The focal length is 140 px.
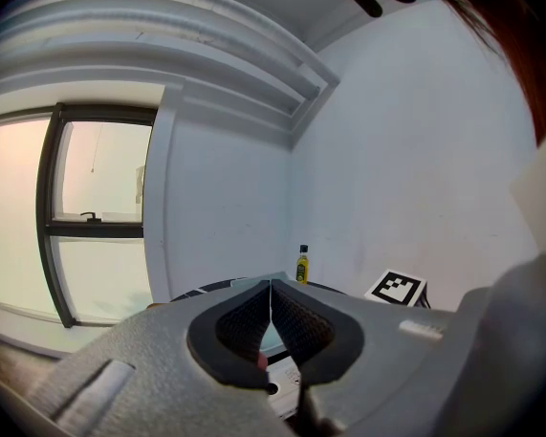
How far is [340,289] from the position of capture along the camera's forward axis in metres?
0.866

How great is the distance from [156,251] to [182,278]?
0.791 feet

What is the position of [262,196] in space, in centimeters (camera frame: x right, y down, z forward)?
(-8.1, -16.8, 109.1)

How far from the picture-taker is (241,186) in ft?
3.240

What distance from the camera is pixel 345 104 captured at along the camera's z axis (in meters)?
0.771

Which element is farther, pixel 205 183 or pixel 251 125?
pixel 251 125

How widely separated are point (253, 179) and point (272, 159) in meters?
0.248

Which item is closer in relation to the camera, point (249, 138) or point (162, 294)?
point (162, 294)

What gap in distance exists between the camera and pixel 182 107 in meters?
0.684

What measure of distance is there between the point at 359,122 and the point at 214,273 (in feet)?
4.492

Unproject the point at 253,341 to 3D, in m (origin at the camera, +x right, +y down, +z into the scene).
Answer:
(-0.013, 0.084, 0.082)

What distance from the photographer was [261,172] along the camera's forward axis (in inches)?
42.10

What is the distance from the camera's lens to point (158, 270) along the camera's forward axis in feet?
2.271

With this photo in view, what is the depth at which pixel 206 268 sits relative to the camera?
0.883m

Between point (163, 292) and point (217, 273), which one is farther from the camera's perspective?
point (217, 273)

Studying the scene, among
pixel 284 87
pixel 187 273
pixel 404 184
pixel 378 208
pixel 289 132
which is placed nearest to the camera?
pixel 404 184

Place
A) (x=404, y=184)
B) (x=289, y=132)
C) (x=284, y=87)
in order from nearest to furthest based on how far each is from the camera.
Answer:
(x=404, y=184) → (x=284, y=87) → (x=289, y=132)

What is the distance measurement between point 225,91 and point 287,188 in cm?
93.5

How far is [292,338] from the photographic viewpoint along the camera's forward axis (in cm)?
7.9

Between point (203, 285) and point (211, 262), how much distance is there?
172 millimetres

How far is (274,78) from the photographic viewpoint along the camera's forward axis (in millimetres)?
837

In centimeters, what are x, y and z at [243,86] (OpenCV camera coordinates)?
(-24.0, -104.8, 88.1)

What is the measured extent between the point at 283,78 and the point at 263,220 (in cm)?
110.1
